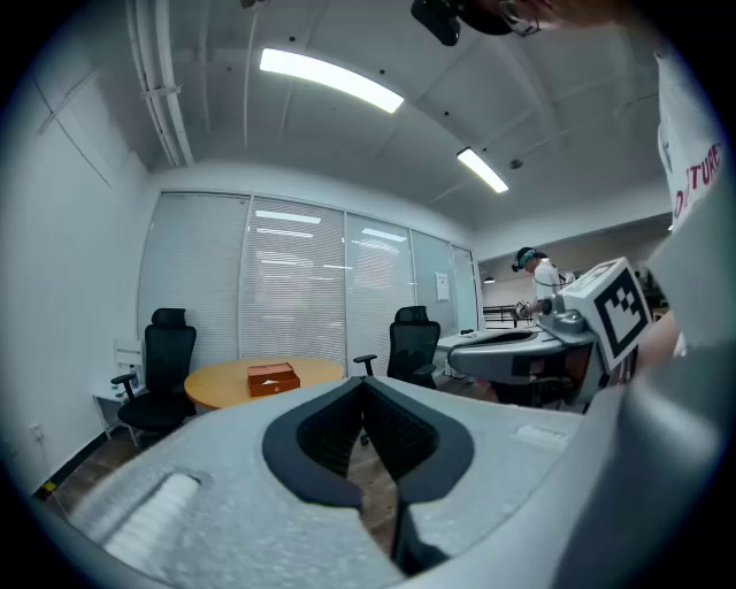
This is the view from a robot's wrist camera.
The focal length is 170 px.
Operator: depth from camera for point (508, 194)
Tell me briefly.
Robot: Point (508, 194) appears at a camera distance of 3015 mm.
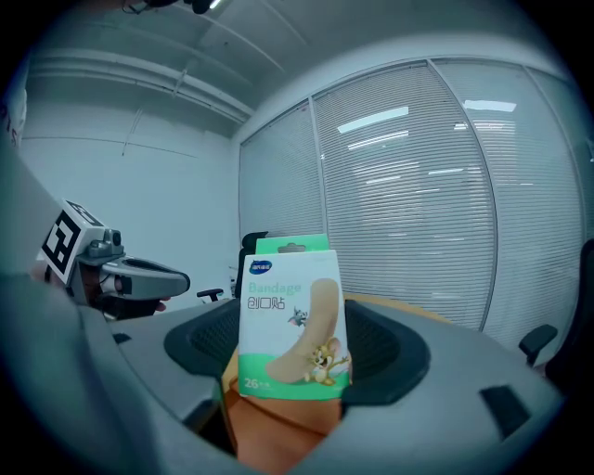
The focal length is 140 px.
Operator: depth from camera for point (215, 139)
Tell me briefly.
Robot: Point (215, 139) appears at a camera distance of 1584 mm.
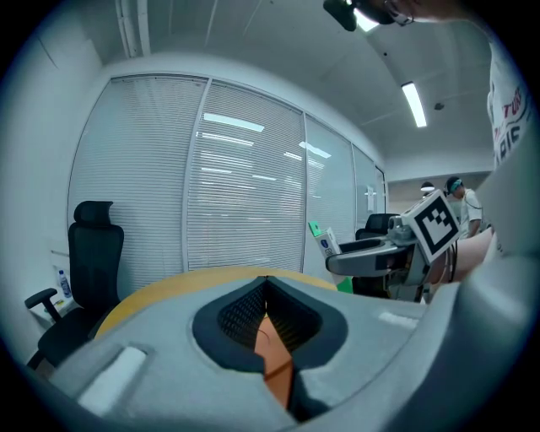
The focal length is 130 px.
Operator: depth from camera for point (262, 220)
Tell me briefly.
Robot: Point (262, 220) appears at a camera distance of 1075 mm.
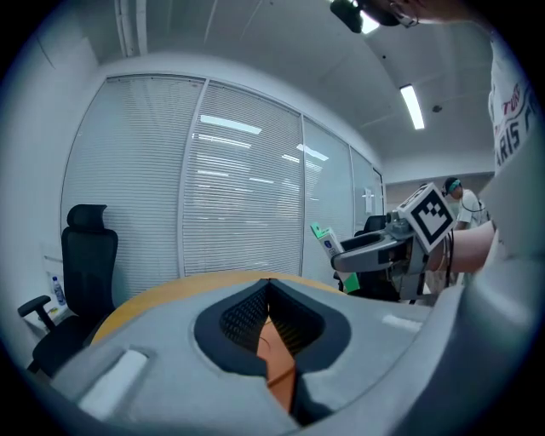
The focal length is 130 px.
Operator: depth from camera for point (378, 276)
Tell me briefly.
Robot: Point (378, 276) appears at a camera distance of 862 mm.
